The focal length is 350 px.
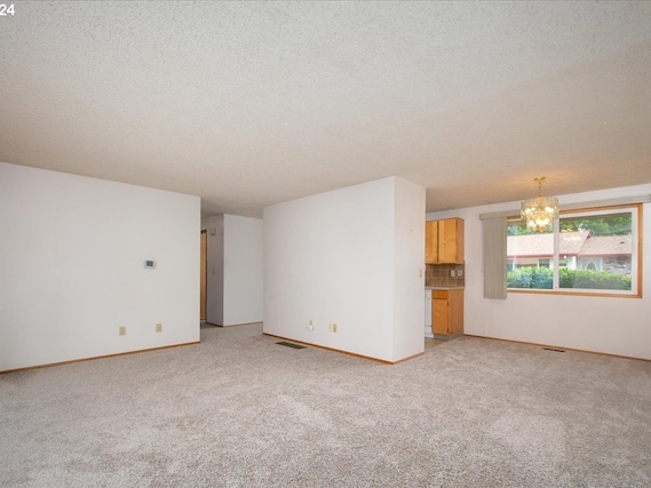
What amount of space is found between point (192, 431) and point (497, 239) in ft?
17.8

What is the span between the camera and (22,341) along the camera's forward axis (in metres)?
4.09

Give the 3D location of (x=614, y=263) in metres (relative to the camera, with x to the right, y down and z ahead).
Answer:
(4.18, 0.28, 5.00)

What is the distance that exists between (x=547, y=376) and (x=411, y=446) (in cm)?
246

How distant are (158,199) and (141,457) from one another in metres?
3.94

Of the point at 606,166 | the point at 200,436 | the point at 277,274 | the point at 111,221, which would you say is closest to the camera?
the point at 200,436

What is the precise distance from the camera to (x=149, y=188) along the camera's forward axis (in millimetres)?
5179

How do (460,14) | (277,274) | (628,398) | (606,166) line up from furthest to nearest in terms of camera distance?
(277,274) → (606,166) → (628,398) → (460,14)

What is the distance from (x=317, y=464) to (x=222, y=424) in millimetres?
906

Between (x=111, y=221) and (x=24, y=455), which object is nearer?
(x=24, y=455)

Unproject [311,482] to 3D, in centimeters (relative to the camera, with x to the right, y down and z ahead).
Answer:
(-8, 133, 194)

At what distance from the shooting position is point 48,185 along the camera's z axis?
4.34m

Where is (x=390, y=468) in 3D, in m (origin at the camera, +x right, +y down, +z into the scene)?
(0.39, 1.34, 2.08)

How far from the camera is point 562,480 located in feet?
6.41

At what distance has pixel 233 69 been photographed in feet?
6.69

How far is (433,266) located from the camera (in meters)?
6.92

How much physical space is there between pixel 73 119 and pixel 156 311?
317 centimetres

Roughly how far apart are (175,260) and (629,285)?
261 inches

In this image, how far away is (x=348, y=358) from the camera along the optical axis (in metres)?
4.69

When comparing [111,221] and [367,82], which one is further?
[111,221]

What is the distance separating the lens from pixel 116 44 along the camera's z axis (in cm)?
182

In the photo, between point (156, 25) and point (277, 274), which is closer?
point (156, 25)

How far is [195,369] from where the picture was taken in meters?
4.12
